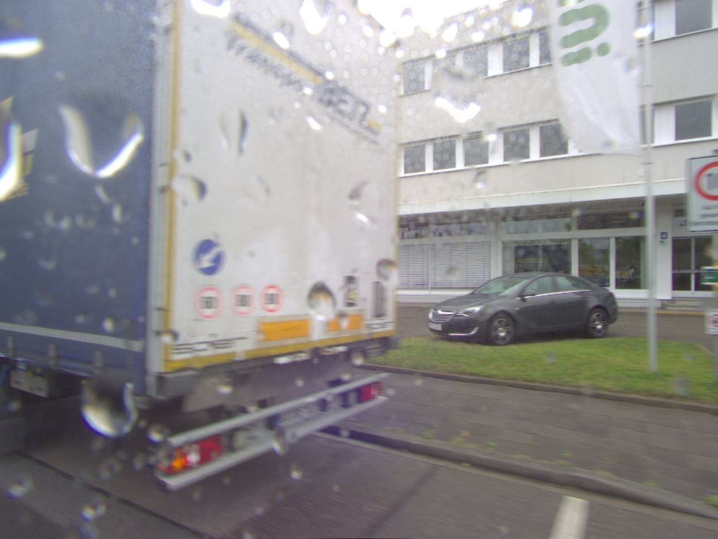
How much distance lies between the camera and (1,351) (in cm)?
321

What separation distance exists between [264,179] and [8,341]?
2214mm

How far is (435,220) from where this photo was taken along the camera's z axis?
20.2m

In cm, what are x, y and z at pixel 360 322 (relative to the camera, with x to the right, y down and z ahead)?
(2, 44, 378)

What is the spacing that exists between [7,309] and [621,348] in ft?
30.1

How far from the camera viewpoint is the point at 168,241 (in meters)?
2.15

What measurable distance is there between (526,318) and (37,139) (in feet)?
28.1

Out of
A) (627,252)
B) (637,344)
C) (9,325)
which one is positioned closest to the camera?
(9,325)

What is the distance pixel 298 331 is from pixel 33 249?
1.84 meters

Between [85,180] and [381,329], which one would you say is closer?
[85,180]

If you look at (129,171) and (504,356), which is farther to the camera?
(504,356)

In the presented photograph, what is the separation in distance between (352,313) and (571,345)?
264 inches

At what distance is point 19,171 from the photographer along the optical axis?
3.10 meters

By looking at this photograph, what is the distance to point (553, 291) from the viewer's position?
9762 mm

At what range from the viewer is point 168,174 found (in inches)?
84.9

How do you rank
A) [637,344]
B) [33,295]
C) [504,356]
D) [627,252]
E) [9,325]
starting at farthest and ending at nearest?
[627,252]
[637,344]
[504,356]
[9,325]
[33,295]

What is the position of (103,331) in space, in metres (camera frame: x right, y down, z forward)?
(-1.41, 0.33, 2.42)

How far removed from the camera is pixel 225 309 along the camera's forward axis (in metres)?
2.53

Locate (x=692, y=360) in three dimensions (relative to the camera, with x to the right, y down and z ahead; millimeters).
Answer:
(5455, 1437, 7176)

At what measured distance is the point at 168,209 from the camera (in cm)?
216

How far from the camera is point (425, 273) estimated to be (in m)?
20.4

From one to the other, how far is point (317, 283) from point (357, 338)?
0.72m

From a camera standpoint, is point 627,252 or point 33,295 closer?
point 33,295
